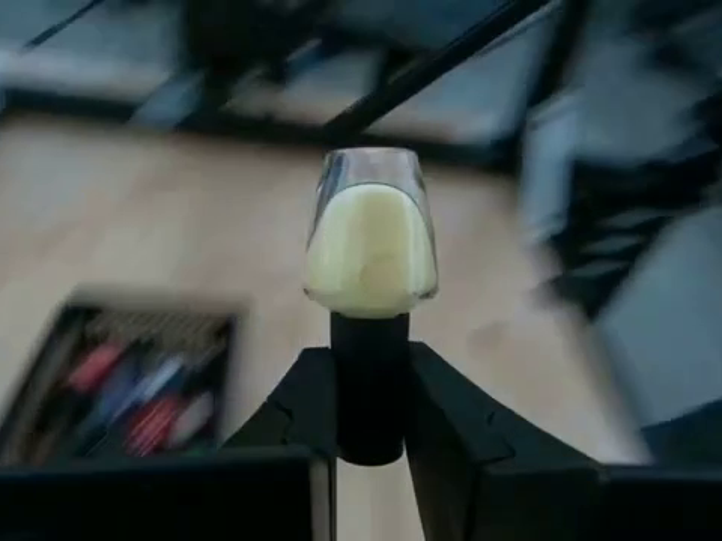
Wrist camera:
1. Is distance camera to the pale yellow nail polish bottle at (370, 247) smaller than 4 cm? Yes or no?
no
2. Say which is more distant from the camera: pixel (54, 143) or pixel (563, 368).
It's pixel (54, 143).
3. Tell me the distance between pixel (54, 143) and the pale yellow nail polish bottle at (370, 247). I need it in cm.
Close to 57 cm.
